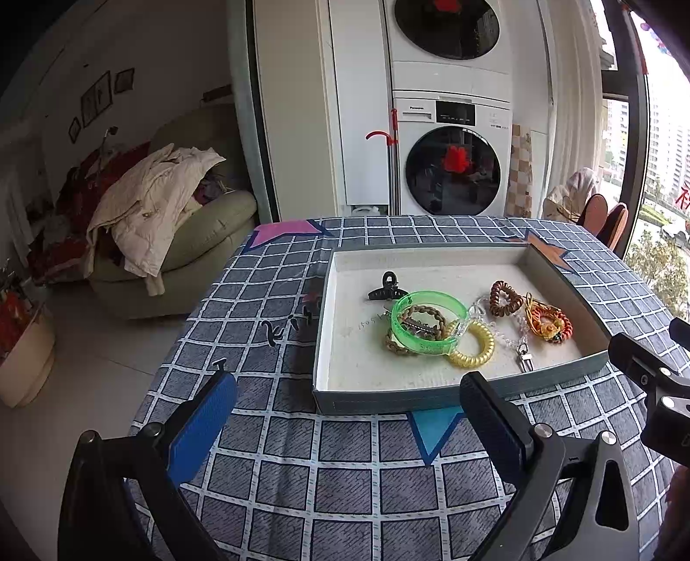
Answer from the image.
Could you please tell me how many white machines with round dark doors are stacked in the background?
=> Two machines
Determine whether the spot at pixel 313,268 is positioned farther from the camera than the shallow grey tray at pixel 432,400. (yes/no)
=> yes
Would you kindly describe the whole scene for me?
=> A table with a patterned grey cloth holds a shallow box of bracelets and a hair clip, with black gripper parts in the foreground. Behind it are white laundry appliances, with a sofa draped in clothing on the left and a bright window on the right.
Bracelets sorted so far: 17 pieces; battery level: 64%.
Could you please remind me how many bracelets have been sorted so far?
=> 17 pieces
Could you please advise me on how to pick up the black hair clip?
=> Grip it gently around its body and lift it straight up, so that its teeth don't catch on anything nearby.
